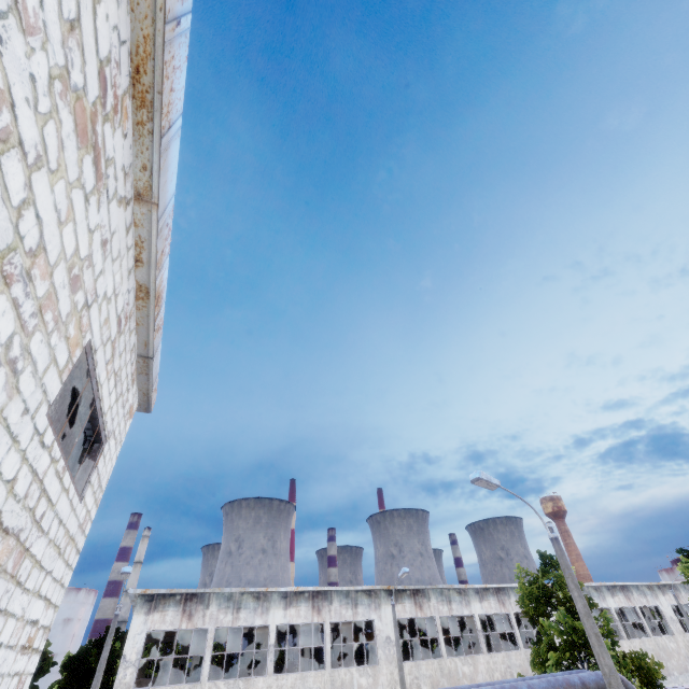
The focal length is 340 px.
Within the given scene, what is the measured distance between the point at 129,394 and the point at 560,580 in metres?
18.2

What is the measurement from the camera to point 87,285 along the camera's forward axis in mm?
3703

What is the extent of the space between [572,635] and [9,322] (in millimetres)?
20089

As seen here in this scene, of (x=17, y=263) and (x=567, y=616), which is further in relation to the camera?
(x=567, y=616)

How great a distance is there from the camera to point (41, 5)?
2.08 m

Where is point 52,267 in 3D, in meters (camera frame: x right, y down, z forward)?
(-2.47, -0.65, 2.91)

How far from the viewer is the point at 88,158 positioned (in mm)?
3082

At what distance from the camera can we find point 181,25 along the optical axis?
3727mm

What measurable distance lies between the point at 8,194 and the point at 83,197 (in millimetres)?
1079

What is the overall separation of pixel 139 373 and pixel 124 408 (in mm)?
768

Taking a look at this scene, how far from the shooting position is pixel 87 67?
2725 mm

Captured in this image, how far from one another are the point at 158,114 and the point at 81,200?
1.44 m

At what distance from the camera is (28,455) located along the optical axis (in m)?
3.29

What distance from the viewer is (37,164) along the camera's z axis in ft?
7.85

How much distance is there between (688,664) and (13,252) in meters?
60.3

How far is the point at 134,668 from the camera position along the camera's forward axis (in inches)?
800

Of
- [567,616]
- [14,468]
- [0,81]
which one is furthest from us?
[567,616]

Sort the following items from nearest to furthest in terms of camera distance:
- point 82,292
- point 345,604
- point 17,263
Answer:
point 17,263 → point 82,292 → point 345,604

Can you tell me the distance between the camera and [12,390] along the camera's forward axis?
2.75m

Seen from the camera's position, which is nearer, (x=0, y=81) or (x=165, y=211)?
(x=0, y=81)

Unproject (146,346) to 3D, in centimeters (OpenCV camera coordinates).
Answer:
(-376, 3, 655)

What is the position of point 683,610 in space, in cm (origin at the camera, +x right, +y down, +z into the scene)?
(3329, 2620, 3388)

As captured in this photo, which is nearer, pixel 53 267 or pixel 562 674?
pixel 53 267
